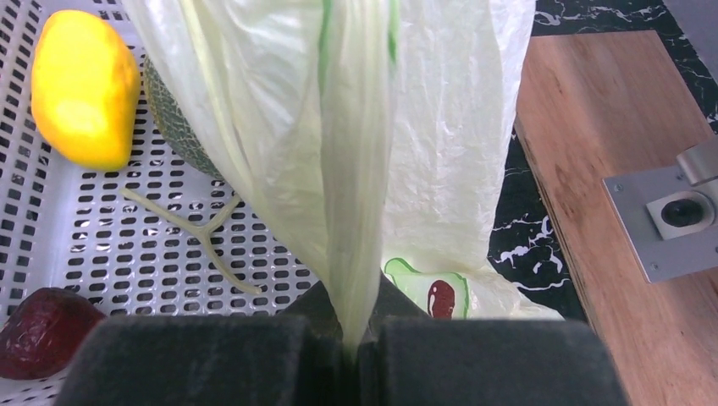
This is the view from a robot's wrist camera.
1. From the camera, how far is the point at (543, 138)? Use mm. Use a full sentence.
From the look of it, the point at (543, 138) is 352 millimetres from the camera.
2. For this image, determine the depth of the point at (679, 198). Use mm. Use a full sentence.
The distance from the camera to the point at (679, 198) is 302 millimetres.
3. Is it the case that the point at (266, 276) is closer to the camera than the point at (92, 315)? Write 1 for yes and 0 for no.
0
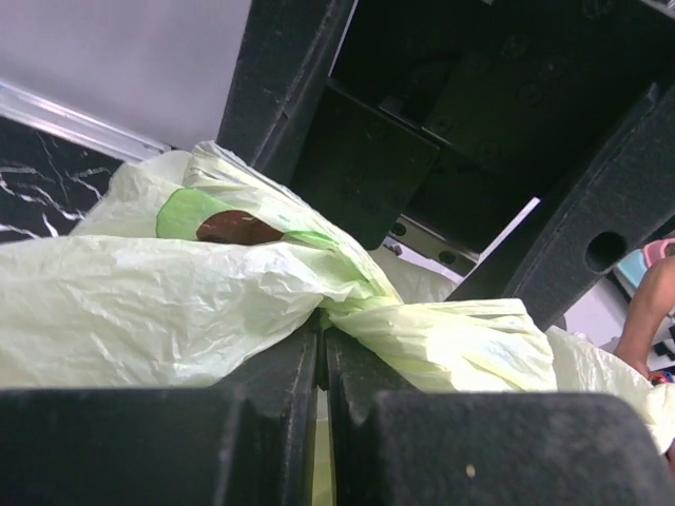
4. From the camera, how far is the point at (505, 82)? Use mm. Use a full sentence.
From the look of it, the point at (505, 82) is 116 millimetres from the camera.
5. For this image, determine the depth of the point at (212, 297). Use mm. Use a full sentence.
The distance from the camera to the point at (212, 297) is 95 millimetres.
6. Is it the case that the point at (357, 345) is closer to the camera than the point at (45, 117)? Write 1 for yes and 0 for no.
1
